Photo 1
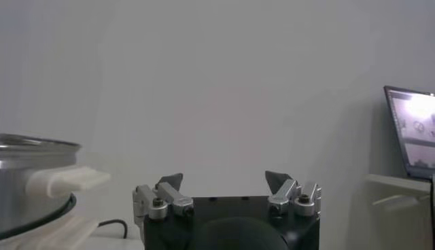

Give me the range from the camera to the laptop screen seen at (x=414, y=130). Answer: ~23.6 inches
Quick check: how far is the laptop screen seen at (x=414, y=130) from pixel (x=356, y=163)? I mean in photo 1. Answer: ~6.9 inches
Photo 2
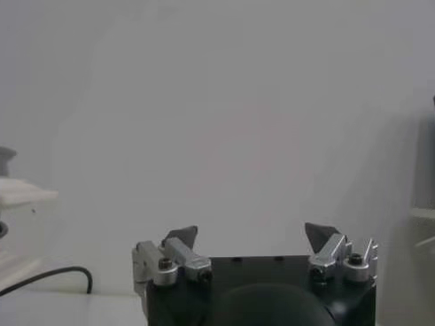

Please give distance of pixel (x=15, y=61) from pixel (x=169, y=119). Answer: ~11.0 inches
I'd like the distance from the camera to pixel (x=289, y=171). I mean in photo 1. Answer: ~23.4 inches
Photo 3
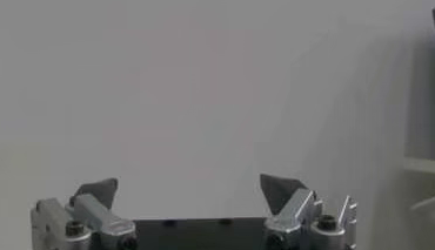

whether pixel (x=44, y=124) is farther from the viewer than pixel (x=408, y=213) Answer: no
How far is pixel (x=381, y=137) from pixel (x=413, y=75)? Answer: ~4.8 inches
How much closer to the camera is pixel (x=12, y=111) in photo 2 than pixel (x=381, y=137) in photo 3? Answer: 4.2 inches
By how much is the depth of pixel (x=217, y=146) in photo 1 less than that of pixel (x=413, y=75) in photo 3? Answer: 3.6 inches
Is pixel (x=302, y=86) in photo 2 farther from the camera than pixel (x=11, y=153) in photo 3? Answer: yes
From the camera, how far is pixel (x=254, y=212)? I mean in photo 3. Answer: ~23.3 inches
